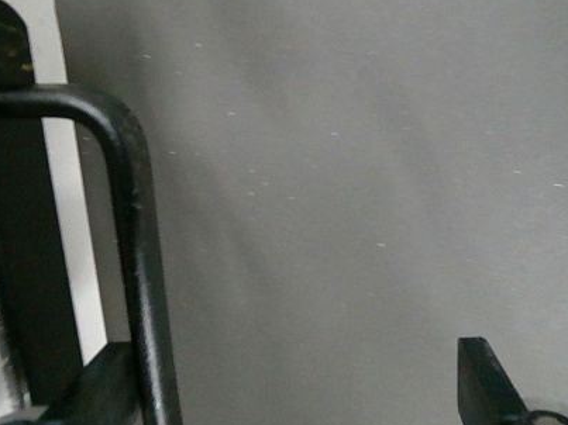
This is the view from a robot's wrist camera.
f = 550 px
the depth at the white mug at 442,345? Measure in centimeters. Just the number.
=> No white mug in this image
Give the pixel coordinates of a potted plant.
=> Not in view
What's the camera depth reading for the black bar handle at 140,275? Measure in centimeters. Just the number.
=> 14.3
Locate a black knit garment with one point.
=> Not in frame
